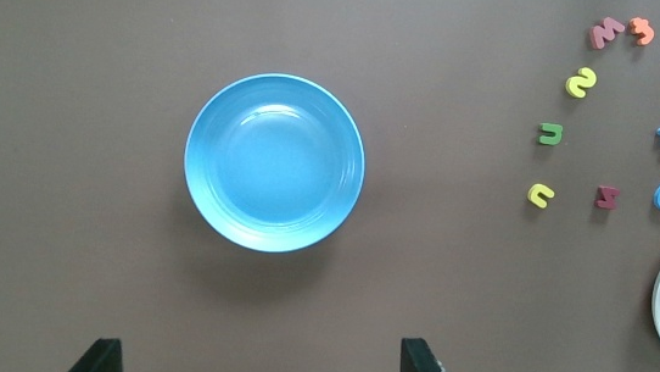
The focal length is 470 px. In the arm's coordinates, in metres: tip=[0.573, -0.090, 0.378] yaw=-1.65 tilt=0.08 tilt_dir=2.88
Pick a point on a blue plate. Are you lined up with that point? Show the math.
Blue plate: pixel (274, 164)
Where the gripper would land: (287, 170)
Error right in the image ≈ -0.015 m
Error up in the image ≈ 0.007 m
Image right, in the arm's axes = (cos(yaw), sin(yaw)) = (cos(-1.65), sin(-1.65)) = (-0.079, -0.997)
Image up, in the arm's axes = (-sin(yaw), cos(yaw)) = (0.997, -0.079)
Move = error right × image right + error up × image up = -0.015 × (-0.079, -0.997) + 0.007 × (0.997, -0.079) = (0.008, 0.014) m
Target = tip + move = (0.573, -0.090) + (0.008, 0.014) = (0.581, -0.076) m
Distance to move = √(0.008² + 0.014²) = 0.016 m
Lined up (within 0.02 m)? 0.016 < 0.02, so yes
